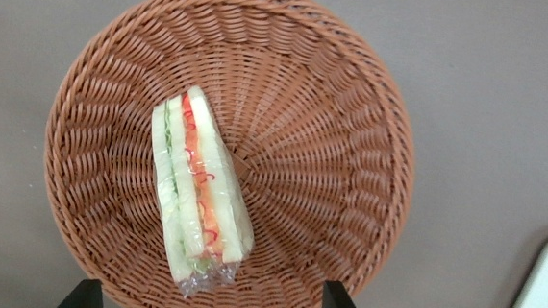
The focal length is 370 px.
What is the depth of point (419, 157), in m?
0.343
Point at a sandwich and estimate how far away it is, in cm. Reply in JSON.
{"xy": [200, 197], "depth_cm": 25.0}
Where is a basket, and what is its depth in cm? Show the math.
Pixel: (337, 123)
Opposite edges: (77, 261), (379, 61)
Size in the image = √((379 − 77)² + (261 − 61)²) = 362 px
True size ≈ 29.0 cm
Depth = focal length × true size ÷ size in the image = 370 × 29.0 ÷ 362 = 29.6 cm
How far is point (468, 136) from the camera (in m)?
0.338
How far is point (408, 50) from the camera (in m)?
0.323
